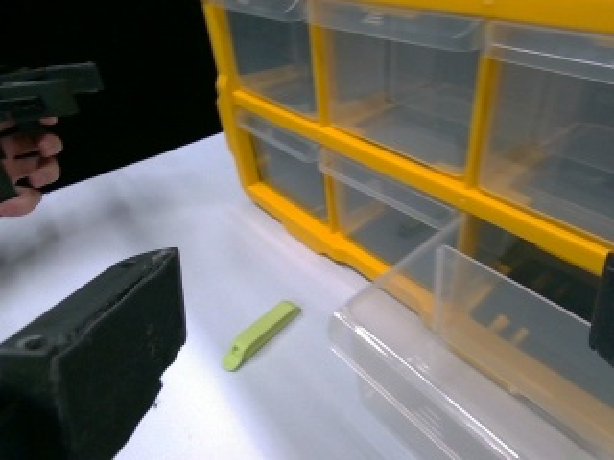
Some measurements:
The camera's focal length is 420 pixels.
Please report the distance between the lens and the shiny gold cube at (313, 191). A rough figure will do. not in this picture
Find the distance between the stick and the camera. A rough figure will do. approx. 30 cm
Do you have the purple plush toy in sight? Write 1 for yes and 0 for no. 0
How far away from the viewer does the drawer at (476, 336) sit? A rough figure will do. approx. 23 cm
